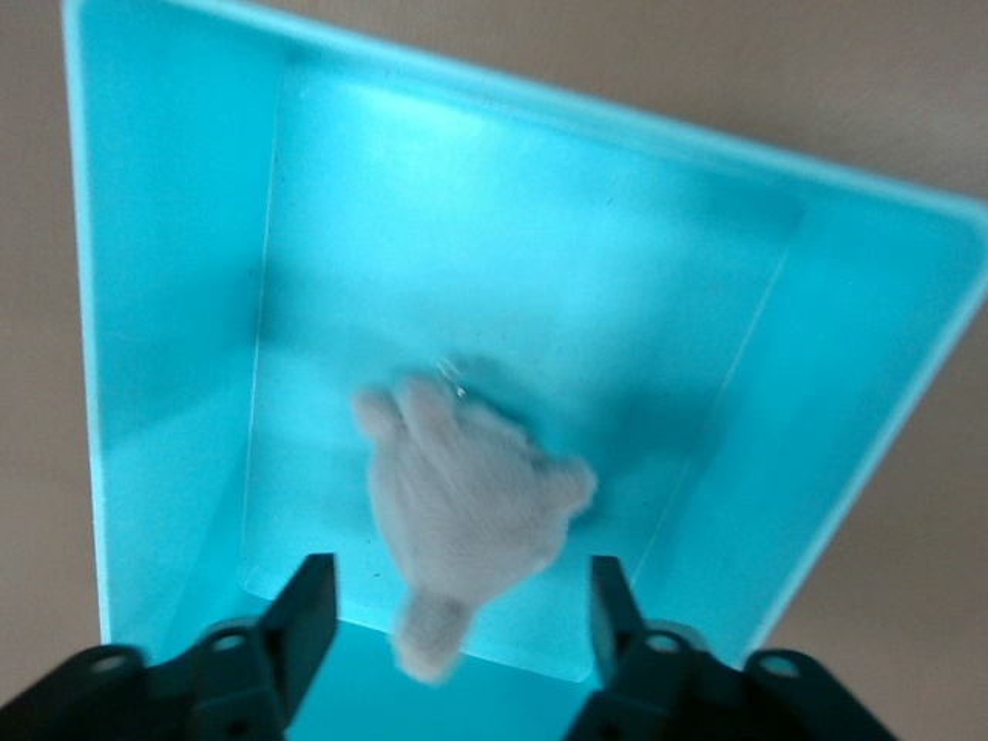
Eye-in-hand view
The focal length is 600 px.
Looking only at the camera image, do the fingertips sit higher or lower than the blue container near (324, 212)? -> lower
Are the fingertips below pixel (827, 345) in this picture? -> yes
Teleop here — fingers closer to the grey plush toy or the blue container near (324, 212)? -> grey plush toy
